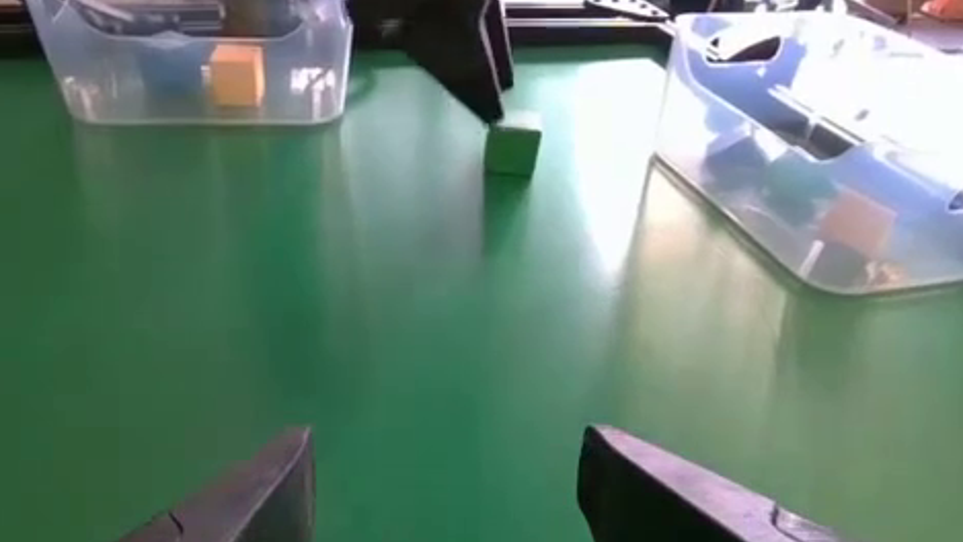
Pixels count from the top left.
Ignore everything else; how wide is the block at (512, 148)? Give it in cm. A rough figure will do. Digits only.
3
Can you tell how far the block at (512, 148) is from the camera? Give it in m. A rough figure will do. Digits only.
0.42
